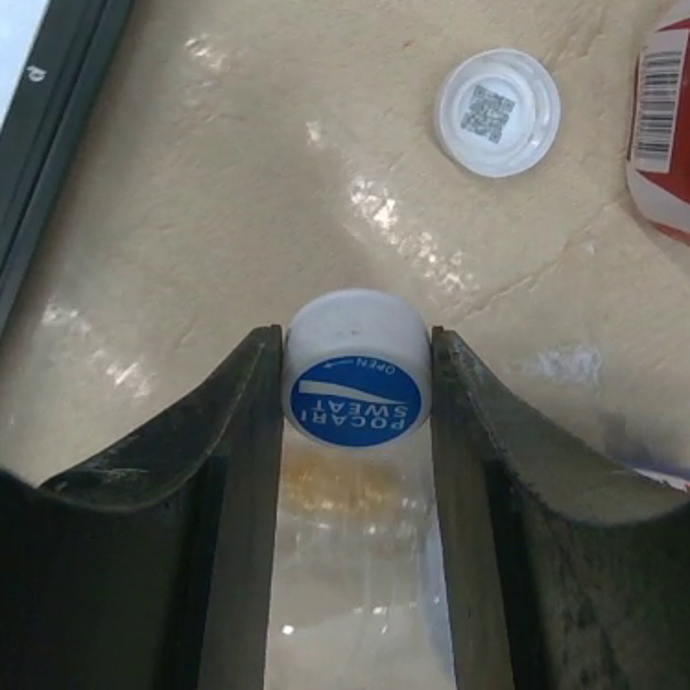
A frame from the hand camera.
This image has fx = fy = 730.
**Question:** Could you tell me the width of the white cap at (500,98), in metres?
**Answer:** 0.031 metres.

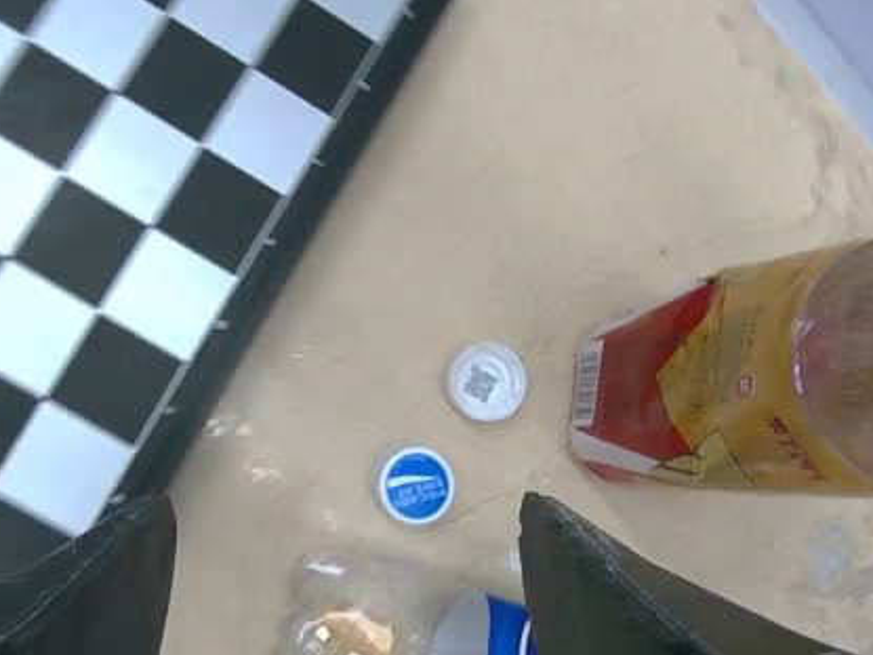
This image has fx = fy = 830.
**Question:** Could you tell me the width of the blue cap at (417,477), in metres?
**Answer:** 0.029 metres.

